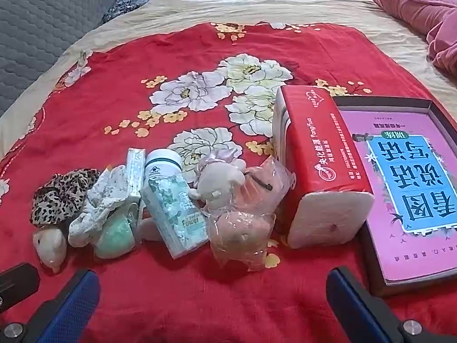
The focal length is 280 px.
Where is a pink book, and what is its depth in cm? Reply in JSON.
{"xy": [424, 190], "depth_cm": 28.7}
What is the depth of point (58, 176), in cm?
31.2
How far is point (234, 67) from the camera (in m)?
0.546
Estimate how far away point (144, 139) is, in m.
0.425
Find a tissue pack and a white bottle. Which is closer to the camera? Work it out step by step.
Tissue pack: at (174, 212), depth ≈ 25.6 cm
White bottle: at (163, 163), depth ≈ 32.9 cm
Compare the depths: 25.6 < 32.9
Closer to the camera: tissue pack
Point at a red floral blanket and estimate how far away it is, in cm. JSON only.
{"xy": [194, 303], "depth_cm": 24.0}
